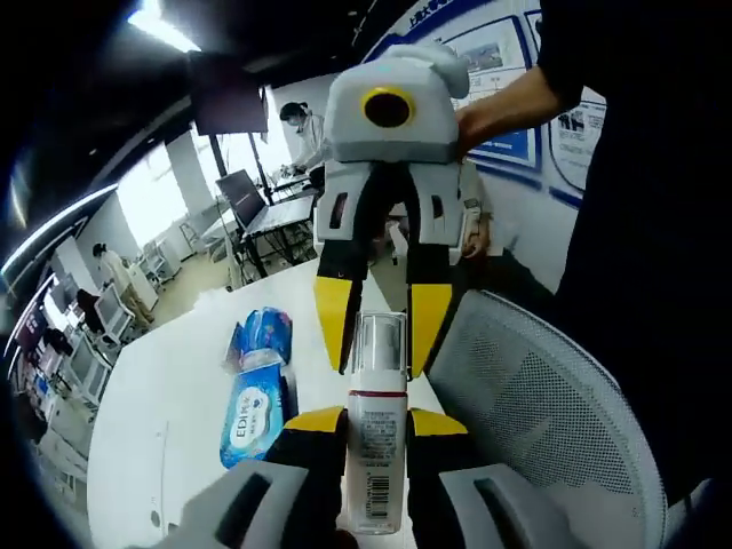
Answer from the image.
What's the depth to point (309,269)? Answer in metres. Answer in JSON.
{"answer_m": 0.681}
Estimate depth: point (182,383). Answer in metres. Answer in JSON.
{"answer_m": 0.418}
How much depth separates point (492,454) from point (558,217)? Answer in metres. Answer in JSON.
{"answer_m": 0.794}
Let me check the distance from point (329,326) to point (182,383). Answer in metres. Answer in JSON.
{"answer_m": 0.578}
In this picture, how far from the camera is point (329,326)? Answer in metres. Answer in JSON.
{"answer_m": 0.116}
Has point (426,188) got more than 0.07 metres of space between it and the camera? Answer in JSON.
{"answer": true}
